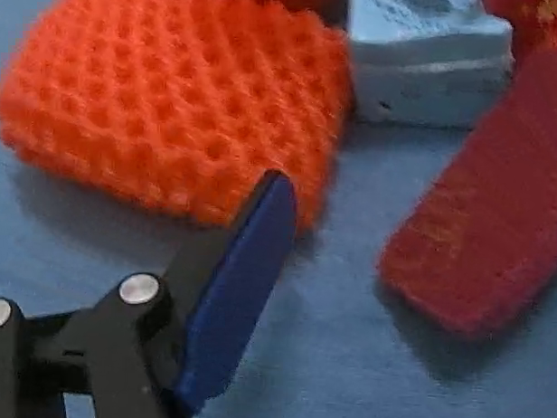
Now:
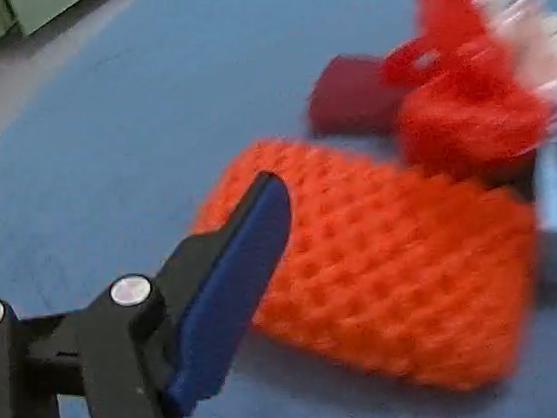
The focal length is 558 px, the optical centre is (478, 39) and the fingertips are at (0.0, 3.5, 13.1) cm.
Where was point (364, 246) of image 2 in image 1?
[152, 67]
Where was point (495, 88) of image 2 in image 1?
out of view
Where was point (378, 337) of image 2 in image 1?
[155, 162]
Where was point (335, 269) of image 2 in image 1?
[117, 89]
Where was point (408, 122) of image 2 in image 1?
out of view
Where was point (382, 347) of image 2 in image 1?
[161, 175]
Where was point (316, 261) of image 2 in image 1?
[98, 81]
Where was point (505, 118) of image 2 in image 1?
out of view
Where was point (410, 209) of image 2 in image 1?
[206, 31]
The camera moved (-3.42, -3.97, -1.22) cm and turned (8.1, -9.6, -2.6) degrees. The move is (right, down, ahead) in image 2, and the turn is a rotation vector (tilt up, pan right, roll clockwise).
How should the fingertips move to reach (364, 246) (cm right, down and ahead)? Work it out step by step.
Match in image 1: (152, 67)
Lens distortion: too large to triangulate
Depth by eye ≈ 16.2 cm
Right of the camera ≈ -3.5 cm
Down from the camera ≈ 6.4 cm
Offset = (right, down, depth) - fingertips = (-3.5, 6.4, 16.2) - (0.0, 3.5, 13.1) = (-3.5, 2.9, 3.1) cm
Between the fingers? no
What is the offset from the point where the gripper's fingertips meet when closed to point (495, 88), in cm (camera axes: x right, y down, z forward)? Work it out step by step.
Match in image 1: out of view, so can't triangulate
Depth by eye ≈ 19.5 cm
Right of the camera = (x - centre x) × depth / focal length = (495 - 478) × 19.5 / 558 = 0.6 cm
Down from the camera = (y - centre y) × depth / focal length = (88 - 39) × 19.5 / 558 = 1.7 cm
Offset = (right, down, depth) - fingertips = (0.6, 1.7, 19.5) - (0.0, 3.5, 13.1) = (0.6, -1.8, 6.4) cm
Between the fingers? no
